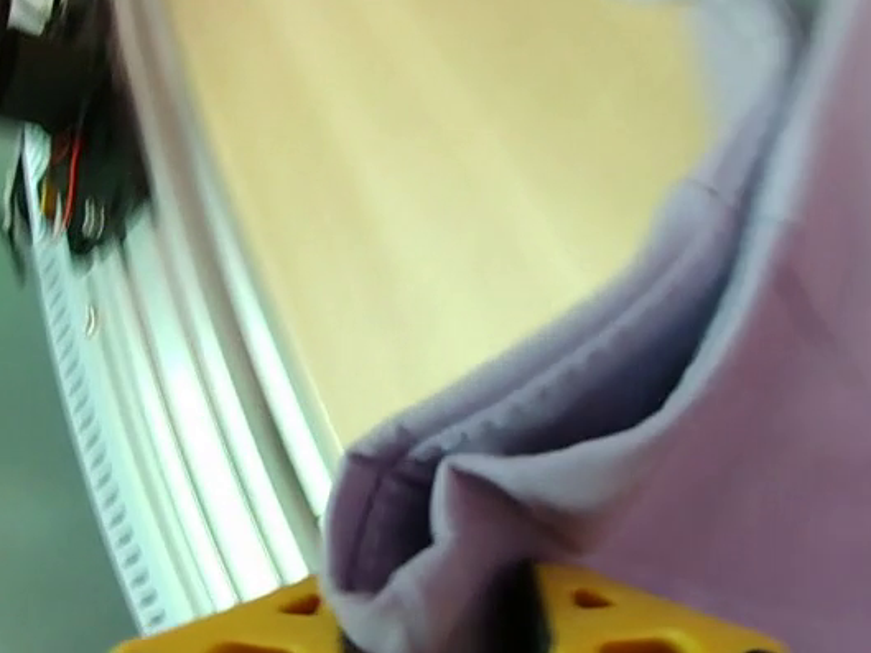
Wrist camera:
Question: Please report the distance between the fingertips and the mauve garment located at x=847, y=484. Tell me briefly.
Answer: Measured at the fingertips, my distance to the mauve garment located at x=847, y=484 is 3.3 in.

